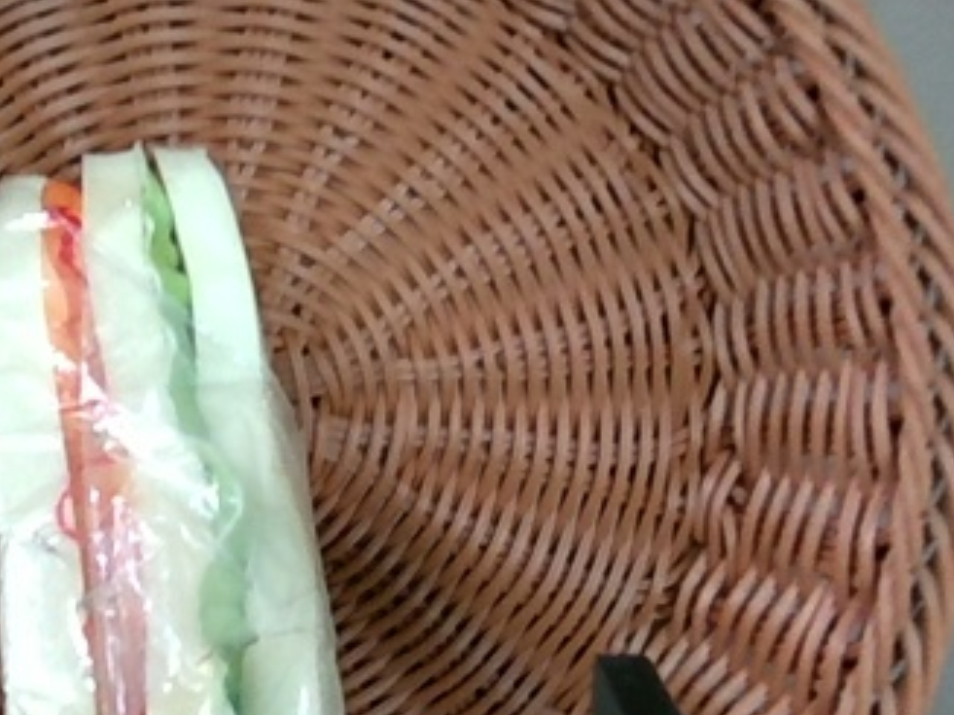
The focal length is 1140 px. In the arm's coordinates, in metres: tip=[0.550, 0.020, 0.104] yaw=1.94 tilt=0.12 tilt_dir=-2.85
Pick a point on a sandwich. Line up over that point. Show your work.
Sandwich: pixel (159, 567)
Going straight down, the gripper lands at: (253, 612)
Error right in the image ≈ -0.015 m
Error up in the image ≈ 0.005 m
Image right, in the arm's axes = (cos(yaw), sin(yaw)) = (cos(1.94), sin(1.94)) = (-0.361, 0.933)
Image up, in the arm's axes = (-sin(yaw), cos(yaw)) = (-0.933, -0.361)
Move = error right × image right + error up × image up = -0.015 × (-0.361, 0.933) + 0.005 × (-0.933, -0.361) = (0.001, -0.016) m
Target = tip + move = (0.550, 0.020) + (0.001, -0.016) = (0.551, 0.004) m
Distance to move = √(0.001² + (-0.016)²) = 0.016 m
Lined up before the move (within 0.02 m)? 0.016 < 0.02, so yes
